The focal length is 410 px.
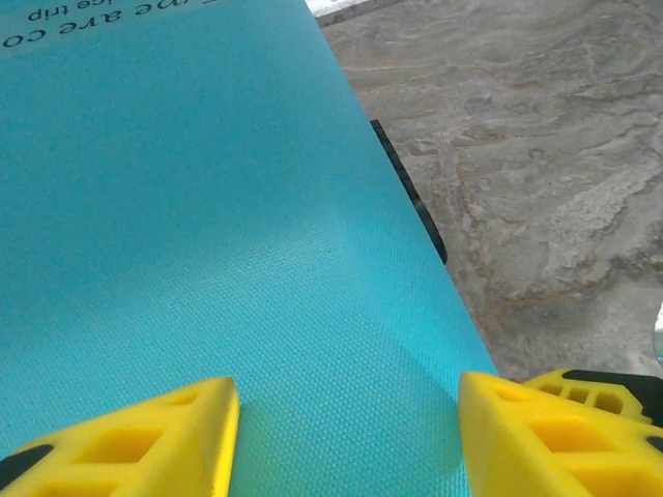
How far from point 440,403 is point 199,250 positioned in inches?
3.14

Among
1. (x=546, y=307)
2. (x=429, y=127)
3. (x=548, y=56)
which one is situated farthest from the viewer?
(x=548, y=56)

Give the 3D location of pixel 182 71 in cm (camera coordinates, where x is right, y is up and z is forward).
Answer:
(-6.0, 6.9, 15.6)

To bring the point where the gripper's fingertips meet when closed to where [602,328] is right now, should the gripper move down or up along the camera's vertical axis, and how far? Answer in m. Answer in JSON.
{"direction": "down", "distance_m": 0.024}

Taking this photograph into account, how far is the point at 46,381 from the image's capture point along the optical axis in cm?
10.7

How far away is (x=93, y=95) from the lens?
0.155m

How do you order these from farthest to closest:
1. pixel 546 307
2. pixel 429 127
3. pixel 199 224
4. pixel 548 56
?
pixel 548 56
pixel 429 127
pixel 546 307
pixel 199 224

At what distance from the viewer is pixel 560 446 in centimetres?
7.1

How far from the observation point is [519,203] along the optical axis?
0.353 metres

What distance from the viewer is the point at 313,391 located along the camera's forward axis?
9.9 centimetres

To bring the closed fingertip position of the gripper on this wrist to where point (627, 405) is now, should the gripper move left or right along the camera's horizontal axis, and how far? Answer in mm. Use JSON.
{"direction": "right", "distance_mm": 107}

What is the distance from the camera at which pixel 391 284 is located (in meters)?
0.112

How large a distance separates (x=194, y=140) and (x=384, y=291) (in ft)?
0.280

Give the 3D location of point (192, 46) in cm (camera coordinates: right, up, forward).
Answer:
(-5.8, 8.2, 16.2)

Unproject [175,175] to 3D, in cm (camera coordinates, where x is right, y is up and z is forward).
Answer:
(-5.4, 2.5, 13.5)

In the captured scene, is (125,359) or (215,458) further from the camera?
(125,359)

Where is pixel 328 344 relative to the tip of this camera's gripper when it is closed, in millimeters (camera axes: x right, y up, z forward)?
(-3, 11, 12)

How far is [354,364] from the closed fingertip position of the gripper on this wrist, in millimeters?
11

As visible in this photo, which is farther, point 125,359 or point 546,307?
point 546,307

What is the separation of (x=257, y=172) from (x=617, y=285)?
309mm

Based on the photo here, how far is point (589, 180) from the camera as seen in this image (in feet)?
1.176

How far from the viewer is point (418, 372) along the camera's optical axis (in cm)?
9.9

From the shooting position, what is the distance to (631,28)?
17.47 inches

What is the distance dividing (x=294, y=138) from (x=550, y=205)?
0.957ft

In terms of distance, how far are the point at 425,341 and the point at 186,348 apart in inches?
2.46

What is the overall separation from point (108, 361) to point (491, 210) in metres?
0.319

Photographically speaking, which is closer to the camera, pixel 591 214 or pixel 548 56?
pixel 591 214
